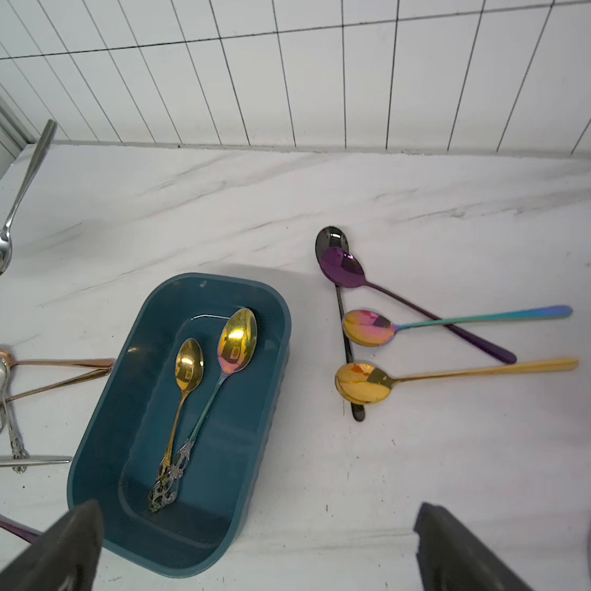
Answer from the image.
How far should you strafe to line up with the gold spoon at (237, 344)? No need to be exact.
For the fingers to line up with the gold spoon at (237, 344), the hand should shift 2 cm left.
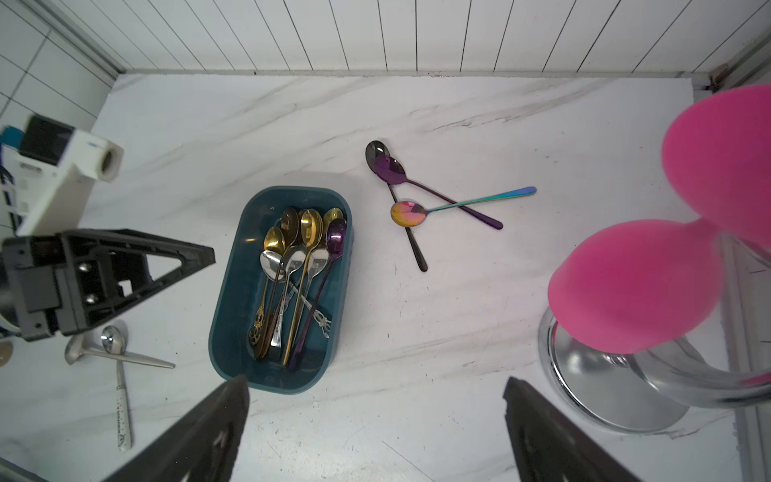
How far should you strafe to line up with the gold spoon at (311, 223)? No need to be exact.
For the fingers to line up with the gold spoon at (311, 223), the hand should shift 10 cm left.
